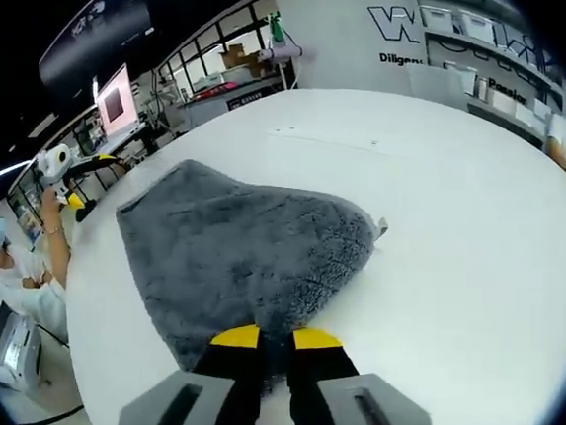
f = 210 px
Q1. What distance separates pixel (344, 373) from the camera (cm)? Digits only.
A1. 5.8

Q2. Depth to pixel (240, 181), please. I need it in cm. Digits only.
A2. 25.9

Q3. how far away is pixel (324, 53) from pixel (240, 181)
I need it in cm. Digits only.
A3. 243.7

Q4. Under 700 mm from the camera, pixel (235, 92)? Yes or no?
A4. no

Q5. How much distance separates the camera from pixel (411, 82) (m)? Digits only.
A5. 1.602

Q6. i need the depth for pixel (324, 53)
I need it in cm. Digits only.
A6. 183.2

